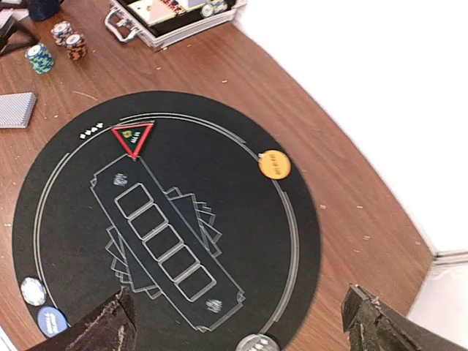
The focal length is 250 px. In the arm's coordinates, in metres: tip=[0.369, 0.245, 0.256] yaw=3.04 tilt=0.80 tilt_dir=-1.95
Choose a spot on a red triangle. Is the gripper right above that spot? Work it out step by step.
Red triangle: at (132, 145)
Going straight down, the gripper lands at: (193, 274)
Offset right in the picture: about -0.099 m
Offset up in the picture: about 0.181 m
Picture right, in the arm's axes = (cos(yaw), sin(yaw)) = (cos(3.04), sin(3.04)) = (-0.995, 0.101)
Picture up, in the arm's axes = (-sin(yaw), cos(yaw)) = (-0.101, -0.995)
Move = offset right * picture right + offset up * picture up = -0.099 * (-0.995, 0.101) + 0.181 * (-0.101, -0.995) = (0.080, -0.190) m
New position = tip + move = (0.369, 0.245) + (0.080, -0.190) = (0.449, 0.055) m
Length of the move = sqrt(0.080^2 + (-0.190)^2) = 0.206 m
Lined up (within 0.02 m)? 0.206 >= 0.02, so no
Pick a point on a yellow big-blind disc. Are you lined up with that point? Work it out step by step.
Yellow big-blind disc: at (273, 162)
Going straight down, the gripper lands at: (193, 274)
Offset right in the picture: about 0.123 m
Offset up in the picture: about 0.171 m
Picture right, in the arm's axes = (cos(yaw), sin(yaw)) = (cos(3.04), sin(3.04)) = (-0.995, 0.101)
Picture up, in the arm's axes = (-sin(yaw), cos(yaw)) = (-0.101, -0.995)
Move = offset right * picture right + offset up * picture up = 0.123 * (-0.995, 0.101) + 0.171 * (-0.101, -0.995) = (-0.140, -0.158) m
New position = tip + move = (0.369, 0.245) + (-0.140, -0.158) = (0.229, 0.087) m
Length of the move = sqrt((-0.140)^2 + (-0.158)^2) = 0.211 m
Lined up (within 0.02 m)? 0.211 >= 0.02, so no
